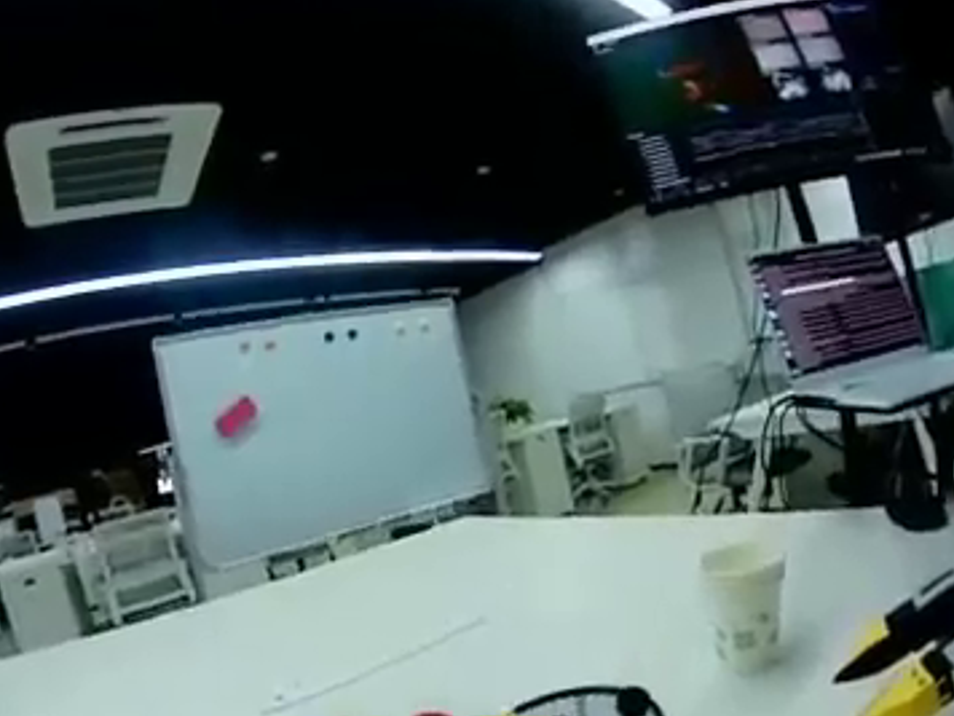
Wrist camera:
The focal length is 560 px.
**In which direction, right or left, would the paper cup travel across the frame if it were taken away from the middle? Format: JSON**
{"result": "right"}

**Which item needs a wide doorway for the arm to carry it through, the whiteboard @ [360, 438] or the paper cup? Format: JSON**
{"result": "the whiteboard"}

**Suppose the paper cup gets bumped rightward in the photo. Does that move it toward the centre? Format: JSON**
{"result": "no"}

